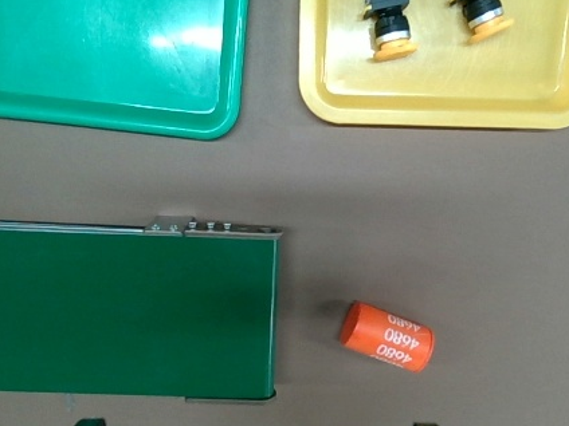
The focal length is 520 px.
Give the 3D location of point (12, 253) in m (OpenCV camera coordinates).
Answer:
(-0.225, 0.034, 0.433)

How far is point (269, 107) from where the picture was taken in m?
0.479

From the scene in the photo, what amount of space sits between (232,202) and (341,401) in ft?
0.787

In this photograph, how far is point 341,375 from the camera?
0.532m

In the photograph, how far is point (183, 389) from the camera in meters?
0.458

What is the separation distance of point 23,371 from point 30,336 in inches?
1.37

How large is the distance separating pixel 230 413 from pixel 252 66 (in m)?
0.351

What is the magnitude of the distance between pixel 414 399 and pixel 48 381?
360 millimetres

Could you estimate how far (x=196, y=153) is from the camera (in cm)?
48.7

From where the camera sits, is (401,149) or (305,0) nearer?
(305,0)

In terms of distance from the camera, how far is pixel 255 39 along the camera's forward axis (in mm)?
468

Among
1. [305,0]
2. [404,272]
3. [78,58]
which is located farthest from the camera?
[404,272]

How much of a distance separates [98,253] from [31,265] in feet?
0.190

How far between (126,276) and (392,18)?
1.016ft

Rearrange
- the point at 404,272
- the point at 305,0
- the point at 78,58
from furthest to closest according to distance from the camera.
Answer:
the point at 404,272
the point at 78,58
the point at 305,0

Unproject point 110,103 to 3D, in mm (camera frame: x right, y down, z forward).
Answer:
(-155, -97, 476)

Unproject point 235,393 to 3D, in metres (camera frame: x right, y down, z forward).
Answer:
(-0.044, 0.163, 0.461)

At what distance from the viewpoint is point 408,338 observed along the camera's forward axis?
485 millimetres

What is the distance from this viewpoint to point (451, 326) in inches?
20.53

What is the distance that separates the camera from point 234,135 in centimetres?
48.4

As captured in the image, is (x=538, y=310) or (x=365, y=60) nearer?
(x=365, y=60)

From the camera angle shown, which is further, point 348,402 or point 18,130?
point 348,402

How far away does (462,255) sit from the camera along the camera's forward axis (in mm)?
507
